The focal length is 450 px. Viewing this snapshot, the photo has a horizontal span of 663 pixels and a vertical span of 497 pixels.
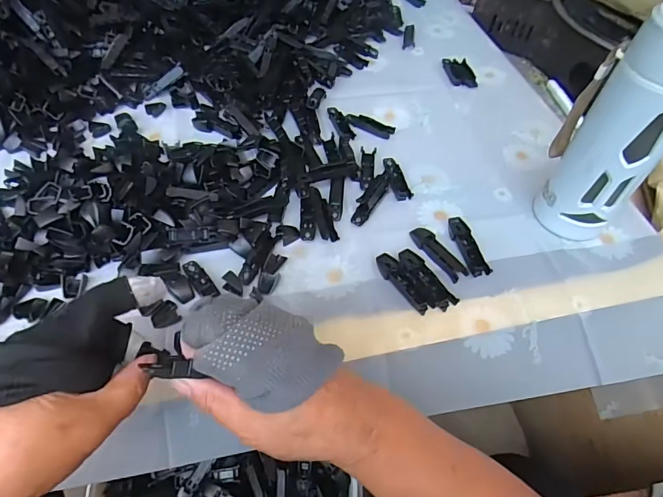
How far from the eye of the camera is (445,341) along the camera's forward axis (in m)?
0.389

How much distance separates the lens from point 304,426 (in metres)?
0.246

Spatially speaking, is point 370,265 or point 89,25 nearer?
point 370,265

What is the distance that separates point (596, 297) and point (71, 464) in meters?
0.422

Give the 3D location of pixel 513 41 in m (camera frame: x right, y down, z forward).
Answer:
(0.342, -0.390, 0.843)

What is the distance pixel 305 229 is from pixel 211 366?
229mm

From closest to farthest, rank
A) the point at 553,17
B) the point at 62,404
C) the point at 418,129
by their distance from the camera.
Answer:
the point at 62,404 < the point at 418,129 < the point at 553,17

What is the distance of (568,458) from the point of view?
2.413 feet

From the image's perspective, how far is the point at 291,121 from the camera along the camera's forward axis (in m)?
0.552

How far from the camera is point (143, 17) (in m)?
0.598

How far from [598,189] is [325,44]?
428 millimetres

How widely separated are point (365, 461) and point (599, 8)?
0.797 meters

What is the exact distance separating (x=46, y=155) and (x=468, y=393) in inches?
19.61

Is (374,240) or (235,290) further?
(374,240)

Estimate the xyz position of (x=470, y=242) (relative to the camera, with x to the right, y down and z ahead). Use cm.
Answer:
(13.8, -0.6, 44.2)

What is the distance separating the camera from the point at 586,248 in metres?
0.455

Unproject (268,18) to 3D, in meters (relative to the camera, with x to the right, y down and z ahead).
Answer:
(-0.088, -0.322, 0.627)

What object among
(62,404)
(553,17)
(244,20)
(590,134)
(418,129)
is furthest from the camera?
(553,17)

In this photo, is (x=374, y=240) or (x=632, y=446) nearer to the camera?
(x=374, y=240)

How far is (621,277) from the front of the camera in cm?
43.1

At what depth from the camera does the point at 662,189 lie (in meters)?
0.581

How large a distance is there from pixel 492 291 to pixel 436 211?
0.343ft

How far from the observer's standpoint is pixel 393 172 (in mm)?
504
